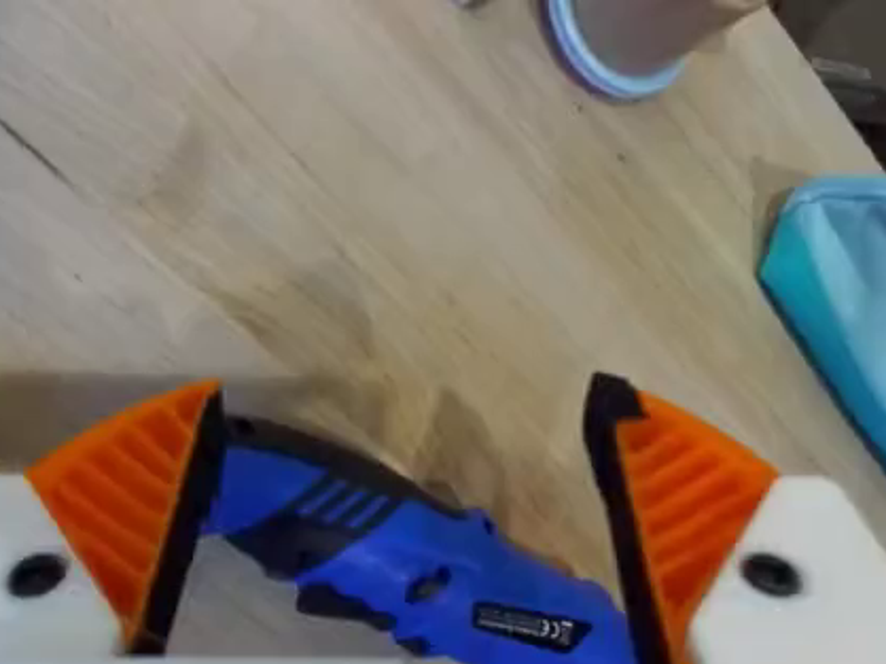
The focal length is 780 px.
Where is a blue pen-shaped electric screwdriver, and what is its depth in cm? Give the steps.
Position in the image: (401, 563)
Opposite edges: (402, 644), (454, 507)
Size in the image = √((454 - 402)² + (644 - 507)²) = 147 px
Real size ≈ 4.9 cm
Depth = focal length × real size / size in the image = 780 × 4.9 / 147 = 26.0 cm
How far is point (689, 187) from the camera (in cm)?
37.2
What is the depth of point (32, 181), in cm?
24.7
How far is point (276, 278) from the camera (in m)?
0.28
